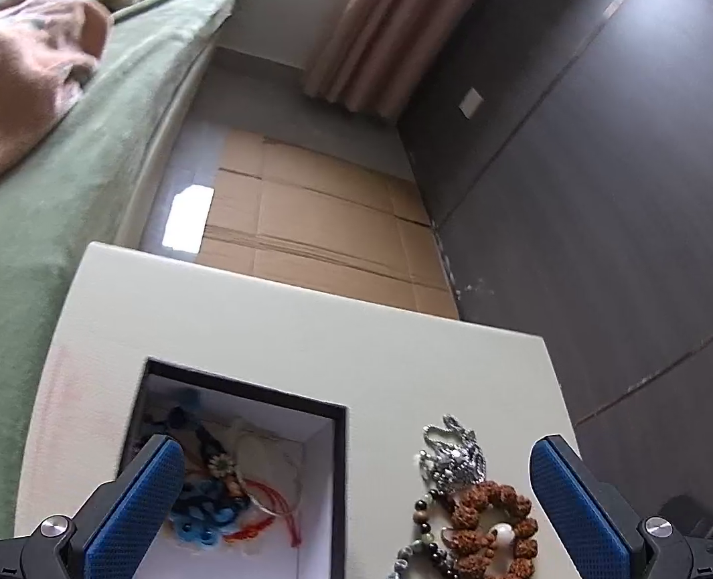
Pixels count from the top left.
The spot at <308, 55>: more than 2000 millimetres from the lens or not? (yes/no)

no

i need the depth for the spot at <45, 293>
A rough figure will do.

roughly 221 millimetres

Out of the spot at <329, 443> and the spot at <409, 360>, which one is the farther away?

the spot at <409, 360>

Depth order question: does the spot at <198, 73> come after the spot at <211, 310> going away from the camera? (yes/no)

yes

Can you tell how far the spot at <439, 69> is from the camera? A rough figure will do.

roughly 1454 millimetres

